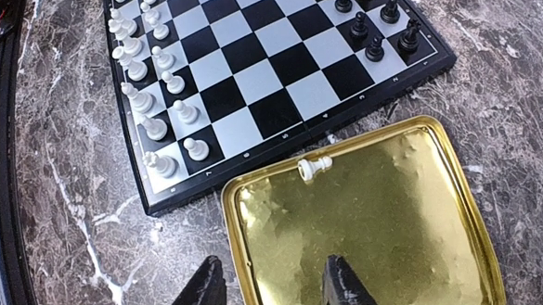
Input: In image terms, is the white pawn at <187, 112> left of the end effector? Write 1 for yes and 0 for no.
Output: 1
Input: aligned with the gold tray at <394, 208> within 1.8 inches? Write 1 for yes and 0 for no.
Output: 0
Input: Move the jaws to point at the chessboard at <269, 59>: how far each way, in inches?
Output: Left by 0.1 inches, then up by 0.5 inches.
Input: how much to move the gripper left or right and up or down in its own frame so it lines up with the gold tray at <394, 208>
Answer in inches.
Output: Right by 3.4 inches, then down by 2.7 inches.
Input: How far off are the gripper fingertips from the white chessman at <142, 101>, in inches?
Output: 8.1 inches.
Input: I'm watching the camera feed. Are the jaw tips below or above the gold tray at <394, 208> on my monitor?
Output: Below.
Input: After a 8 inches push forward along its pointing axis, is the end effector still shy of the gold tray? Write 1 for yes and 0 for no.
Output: 0
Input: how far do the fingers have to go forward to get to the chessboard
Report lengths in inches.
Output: 7.5 inches.
